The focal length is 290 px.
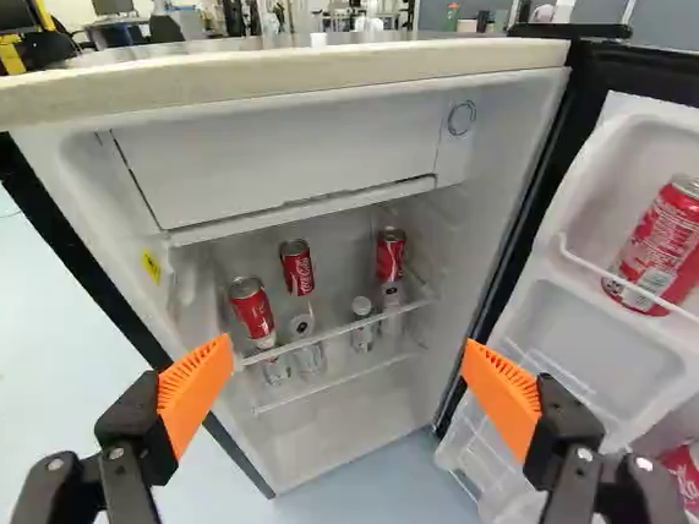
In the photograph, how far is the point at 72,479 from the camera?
3.60 inches

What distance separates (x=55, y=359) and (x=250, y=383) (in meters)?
0.87

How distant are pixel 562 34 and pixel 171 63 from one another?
32.4cm

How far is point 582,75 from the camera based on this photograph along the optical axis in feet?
0.87

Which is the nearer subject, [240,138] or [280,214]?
[240,138]

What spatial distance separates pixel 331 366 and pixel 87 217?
539 millimetres

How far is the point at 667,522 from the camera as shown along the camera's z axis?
0.245ft

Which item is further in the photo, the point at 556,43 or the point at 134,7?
the point at 134,7

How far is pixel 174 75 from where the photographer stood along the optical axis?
0.18 m

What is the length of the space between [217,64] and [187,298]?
0.27m

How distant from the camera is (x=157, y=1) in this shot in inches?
183.94

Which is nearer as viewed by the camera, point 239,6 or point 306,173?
point 306,173

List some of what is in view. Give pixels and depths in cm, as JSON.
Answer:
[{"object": "open mini fridge", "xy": [278, 78], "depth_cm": 19.7}]

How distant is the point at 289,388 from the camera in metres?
0.62

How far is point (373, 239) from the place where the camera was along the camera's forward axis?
757 mm

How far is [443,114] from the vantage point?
353 millimetres

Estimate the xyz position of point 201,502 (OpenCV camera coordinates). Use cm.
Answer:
(-33.1, 53.7, 61.4)

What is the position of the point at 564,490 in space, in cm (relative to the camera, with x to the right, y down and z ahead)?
(6.8, 7.3, 8.7)
